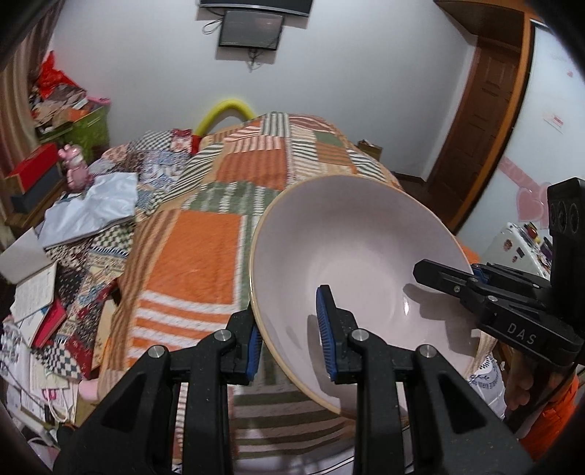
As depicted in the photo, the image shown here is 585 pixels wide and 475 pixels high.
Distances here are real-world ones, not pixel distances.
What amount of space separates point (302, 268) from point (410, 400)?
4.02 inches

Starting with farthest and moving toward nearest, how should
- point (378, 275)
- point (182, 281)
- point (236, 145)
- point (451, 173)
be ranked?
point (451, 173), point (236, 145), point (182, 281), point (378, 275)

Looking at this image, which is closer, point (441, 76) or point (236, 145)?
point (236, 145)

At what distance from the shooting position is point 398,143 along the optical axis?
1928 mm

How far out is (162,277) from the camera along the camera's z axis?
0.819 ft

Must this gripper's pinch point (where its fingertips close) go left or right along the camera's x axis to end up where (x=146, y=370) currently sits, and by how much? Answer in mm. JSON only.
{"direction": "left", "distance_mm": 48}

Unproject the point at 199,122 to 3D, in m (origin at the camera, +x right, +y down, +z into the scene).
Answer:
(-0.695, -0.837, 1.409)

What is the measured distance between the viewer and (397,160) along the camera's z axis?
2.073m

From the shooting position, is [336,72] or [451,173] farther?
[451,173]

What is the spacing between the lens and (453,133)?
5.704ft

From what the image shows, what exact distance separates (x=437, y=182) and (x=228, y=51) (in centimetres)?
234.7

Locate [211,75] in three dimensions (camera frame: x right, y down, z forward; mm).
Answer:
(-563, -1112, 1184)

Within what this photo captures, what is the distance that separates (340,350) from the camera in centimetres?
7.1

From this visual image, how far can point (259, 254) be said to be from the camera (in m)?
0.106

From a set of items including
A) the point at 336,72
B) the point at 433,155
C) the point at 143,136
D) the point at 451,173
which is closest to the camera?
the point at 143,136

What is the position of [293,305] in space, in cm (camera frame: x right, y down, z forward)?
(0.0, 4.1, 12.7)

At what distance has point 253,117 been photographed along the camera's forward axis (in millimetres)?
1475

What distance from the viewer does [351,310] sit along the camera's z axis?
14.5 centimetres

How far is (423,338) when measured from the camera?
0.422 ft

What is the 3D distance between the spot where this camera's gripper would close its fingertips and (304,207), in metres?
0.055

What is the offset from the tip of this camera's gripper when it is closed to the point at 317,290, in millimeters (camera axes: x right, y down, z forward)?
(13, -6, -15)

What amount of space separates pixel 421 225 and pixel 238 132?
0.716 metres

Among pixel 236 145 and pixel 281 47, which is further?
pixel 281 47

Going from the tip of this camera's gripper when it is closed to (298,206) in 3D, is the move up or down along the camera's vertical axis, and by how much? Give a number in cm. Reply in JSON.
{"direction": "up", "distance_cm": 5.3}

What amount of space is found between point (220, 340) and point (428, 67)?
2411 mm

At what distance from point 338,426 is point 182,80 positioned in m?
1.800

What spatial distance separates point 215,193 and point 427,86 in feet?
7.300
